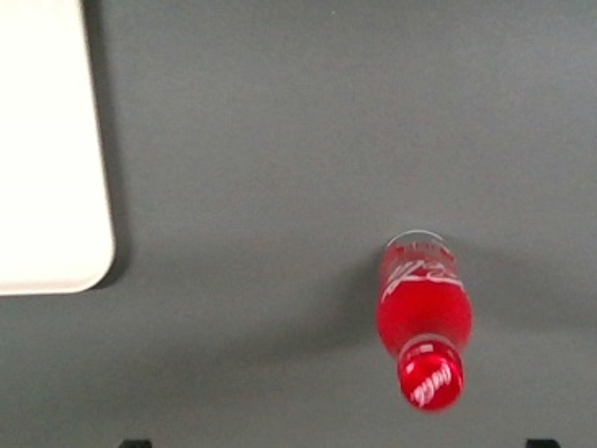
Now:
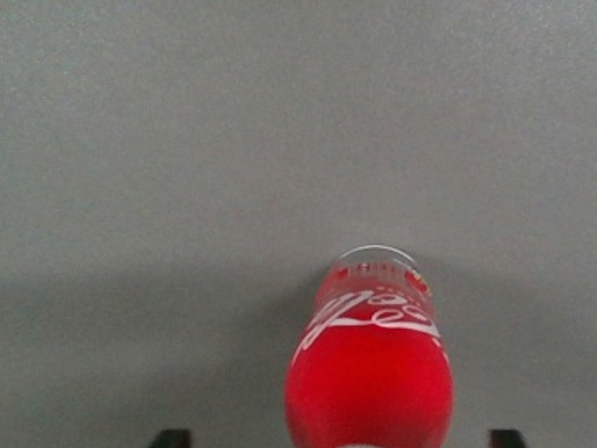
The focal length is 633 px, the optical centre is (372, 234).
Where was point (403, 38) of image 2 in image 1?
[436, 93]
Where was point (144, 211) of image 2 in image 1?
[262, 208]
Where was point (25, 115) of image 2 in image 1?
[184, 144]
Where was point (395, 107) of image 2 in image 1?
[430, 138]
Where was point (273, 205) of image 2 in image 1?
[348, 203]
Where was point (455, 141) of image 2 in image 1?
[471, 161]
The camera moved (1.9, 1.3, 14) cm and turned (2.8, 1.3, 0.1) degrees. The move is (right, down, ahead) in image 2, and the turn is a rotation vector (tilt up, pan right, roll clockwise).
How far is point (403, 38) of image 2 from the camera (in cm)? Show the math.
In image 1: (436, 93)
Lens distortion: small
Without the rotation = (436, 93) rotated by (-2.8, -1.3, -0.1) degrees = (421, 125)
Parallax in y = 125 − 38 = 87 px
Pixels from centre = 125 − 234 = -109 px
Depth = (focal length × move down − pixels from centre × move ahead) ÷ parallax = (633 × 1.3 − (-109) × 14) ÷ 87 = (822.9 − (-1526)) ÷ 87 = 2348.9 ÷ 87 = 27.0 cm
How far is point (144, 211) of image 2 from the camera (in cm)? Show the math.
In image 1: (262, 208)
Lens distortion: small
Without the rotation = (262, 208) rotated by (-2.8, -1.3, -0.1) degrees = (247, 239)
Parallax in x = 247 − 144 = 103 px
Pixels from centre = 247 − 372 = -125 px
Depth = (focal length × move right − pixels from centre × move ahead) ÷ parallax = (633 × 1.9 − (-125) × 14) ÷ 103 = (1202.7 − (-1750)) ÷ 103 = 2952.7 ÷ 103 = 28.7 cm
